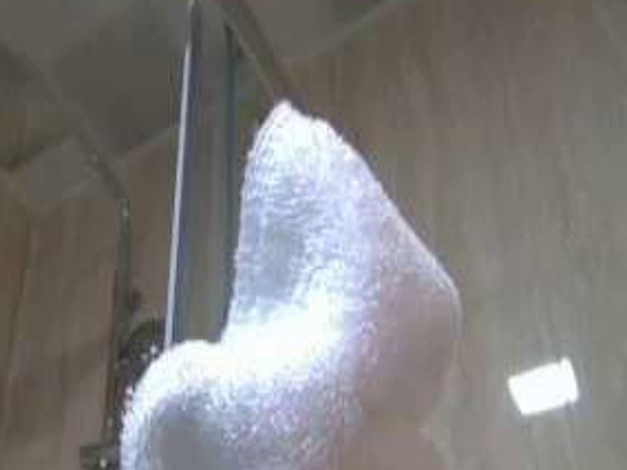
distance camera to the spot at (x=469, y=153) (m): 1.3
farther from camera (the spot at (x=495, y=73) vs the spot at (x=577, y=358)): spot at (x=495, y=73)
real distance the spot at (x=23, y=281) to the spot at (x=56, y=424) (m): 0.3
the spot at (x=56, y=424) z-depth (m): 1.4
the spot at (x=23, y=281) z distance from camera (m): 1.5
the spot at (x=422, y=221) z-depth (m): 1.3
